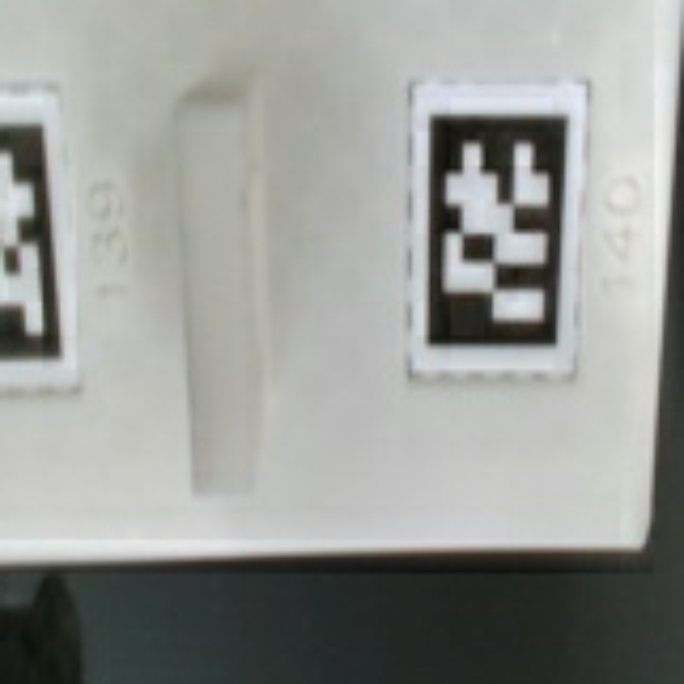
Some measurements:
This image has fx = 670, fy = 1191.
1. Quick one: depth of the raised ridge at (214, 286)? Roughly is fine.
8 cm
2. What is the depth value of point (380, 592)? Roughly is fine.
12 cm
3. What distance separates point (299, 6) from the camera? Roughly is fine.
9 cm
4. Distance from point (299, 409) to point (562, 431)? Roughly is fine.
4 cm
5. Next: point (562, 431) or point (227, 308), which is closer to the camera?
point (227, 308)
